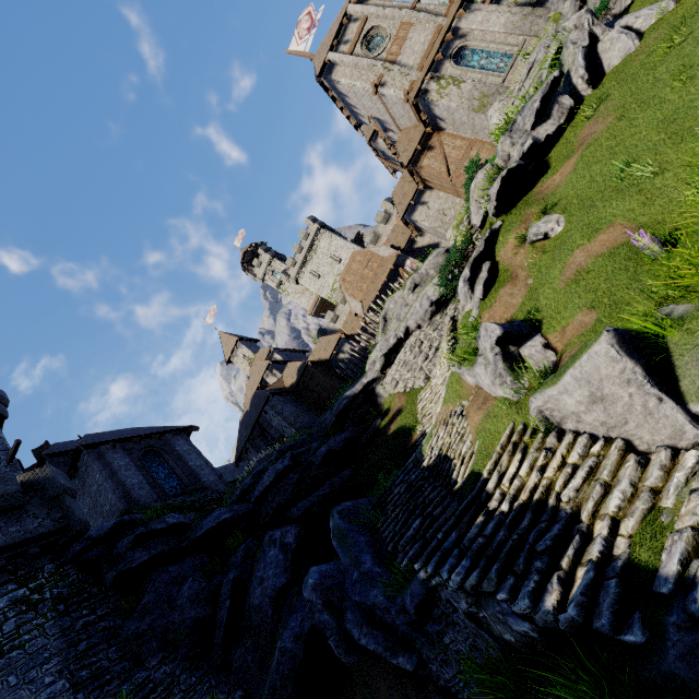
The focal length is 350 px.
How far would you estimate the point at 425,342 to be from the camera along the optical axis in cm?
1983

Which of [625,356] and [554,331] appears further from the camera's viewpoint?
[554,331]

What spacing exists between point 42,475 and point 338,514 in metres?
14.0

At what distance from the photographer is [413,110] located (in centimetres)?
2520

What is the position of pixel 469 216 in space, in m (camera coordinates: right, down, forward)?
(5.20, -5.77, 15.20)

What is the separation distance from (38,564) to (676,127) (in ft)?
79.4

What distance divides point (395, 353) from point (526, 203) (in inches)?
428

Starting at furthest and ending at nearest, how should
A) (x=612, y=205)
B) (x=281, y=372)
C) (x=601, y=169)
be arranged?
(x=281, y=372) > (x=601, y=169) > (x=612, y=205)

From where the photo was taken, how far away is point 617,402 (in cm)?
575

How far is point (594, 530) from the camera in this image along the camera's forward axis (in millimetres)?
5430

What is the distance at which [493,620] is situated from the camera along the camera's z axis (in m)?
5.75

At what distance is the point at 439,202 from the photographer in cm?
2847

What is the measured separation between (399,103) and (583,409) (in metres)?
26.7

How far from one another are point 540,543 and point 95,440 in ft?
74.4

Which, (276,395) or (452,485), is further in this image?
(276,395)

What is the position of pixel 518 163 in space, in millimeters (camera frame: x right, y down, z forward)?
(5982, -6602, 12391)

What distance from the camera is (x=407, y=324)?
20.3 meters

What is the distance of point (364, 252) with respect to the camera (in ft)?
104

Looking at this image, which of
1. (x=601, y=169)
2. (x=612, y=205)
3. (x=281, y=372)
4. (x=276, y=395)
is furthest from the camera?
(x=281, y=372)

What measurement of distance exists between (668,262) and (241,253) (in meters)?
71.4

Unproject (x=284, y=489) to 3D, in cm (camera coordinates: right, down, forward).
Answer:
(-322, 696, 1734)

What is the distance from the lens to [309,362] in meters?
29.7

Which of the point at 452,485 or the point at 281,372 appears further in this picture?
the point at 281,372
